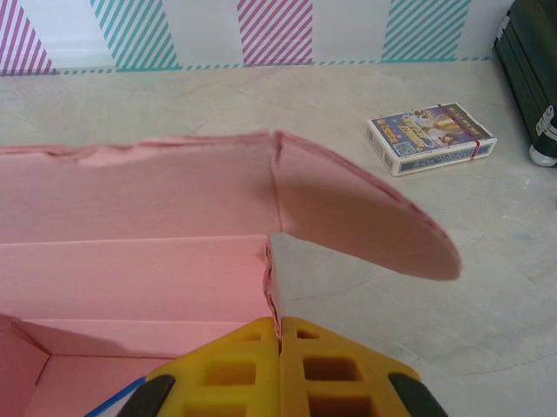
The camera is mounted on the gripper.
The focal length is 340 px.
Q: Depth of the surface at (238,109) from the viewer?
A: Roughly 36.0 centimetres
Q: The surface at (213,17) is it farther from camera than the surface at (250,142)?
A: Yep
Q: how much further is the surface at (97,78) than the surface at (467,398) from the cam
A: Roughly 25.1 centimetres
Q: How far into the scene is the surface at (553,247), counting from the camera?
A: Roughly 22.7 centimetres
